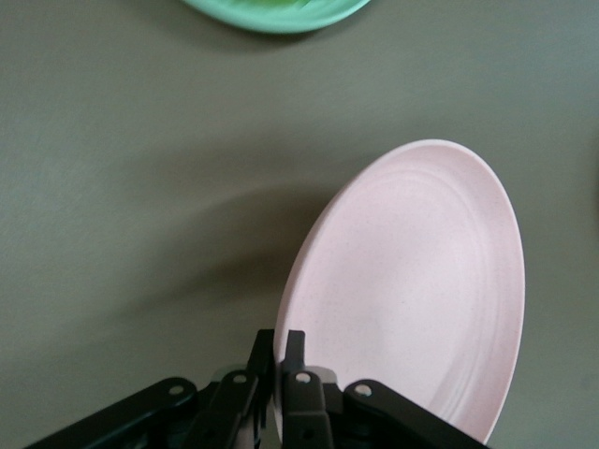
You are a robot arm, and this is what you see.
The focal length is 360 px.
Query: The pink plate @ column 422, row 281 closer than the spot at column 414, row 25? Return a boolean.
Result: True
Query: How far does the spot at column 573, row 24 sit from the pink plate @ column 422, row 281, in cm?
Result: 31.6 centimeters
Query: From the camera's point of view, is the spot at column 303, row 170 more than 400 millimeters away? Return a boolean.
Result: False
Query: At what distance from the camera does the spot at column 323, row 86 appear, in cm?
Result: 25.7 centimeters
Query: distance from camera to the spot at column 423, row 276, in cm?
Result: 20.0 centimeters
